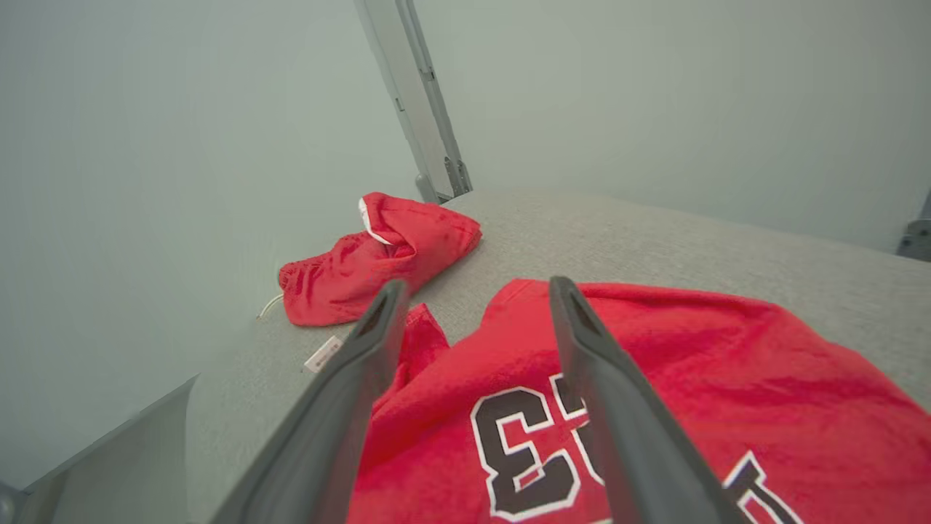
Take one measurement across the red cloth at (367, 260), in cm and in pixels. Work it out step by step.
True size ≈ 20.5 cm
Edges: (289, 318), (440, 206)
Size in the image = sqrt((440 - 289)^2 + (318 - 206)^2) = 188 px
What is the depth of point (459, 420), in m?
0.204
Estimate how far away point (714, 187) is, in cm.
58.7
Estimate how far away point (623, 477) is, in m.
0.062
